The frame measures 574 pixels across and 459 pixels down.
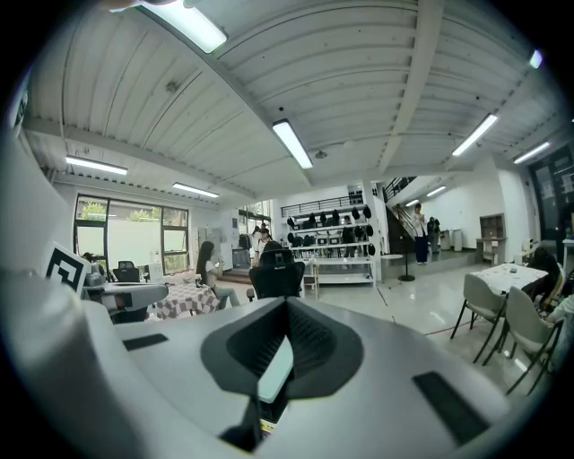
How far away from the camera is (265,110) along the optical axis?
4.849 feet

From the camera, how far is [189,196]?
155.43 inches

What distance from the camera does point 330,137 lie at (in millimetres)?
2111

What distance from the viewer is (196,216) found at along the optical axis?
4.233m

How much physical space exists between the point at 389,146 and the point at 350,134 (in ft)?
3.076

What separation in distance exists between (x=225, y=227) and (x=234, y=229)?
367 mm

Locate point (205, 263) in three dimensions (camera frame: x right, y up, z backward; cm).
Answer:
(-120.1, -48.6, -174.8)

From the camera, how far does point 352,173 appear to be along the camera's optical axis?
343.1 cm

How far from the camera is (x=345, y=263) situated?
3069 millimetres

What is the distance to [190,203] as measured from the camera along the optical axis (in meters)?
3.997

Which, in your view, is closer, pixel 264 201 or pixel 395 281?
pixel 395 281

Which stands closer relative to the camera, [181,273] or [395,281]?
[395,281]

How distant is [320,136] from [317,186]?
1774 millimetres

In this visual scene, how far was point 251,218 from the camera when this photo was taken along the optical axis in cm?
497.9

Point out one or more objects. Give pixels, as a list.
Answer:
- pan (276, 369)

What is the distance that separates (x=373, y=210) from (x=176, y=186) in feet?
15.566

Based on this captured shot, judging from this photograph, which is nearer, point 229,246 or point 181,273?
point 181,273

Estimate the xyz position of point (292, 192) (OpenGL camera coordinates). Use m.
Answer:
(0.123, 1.150, -4.068)
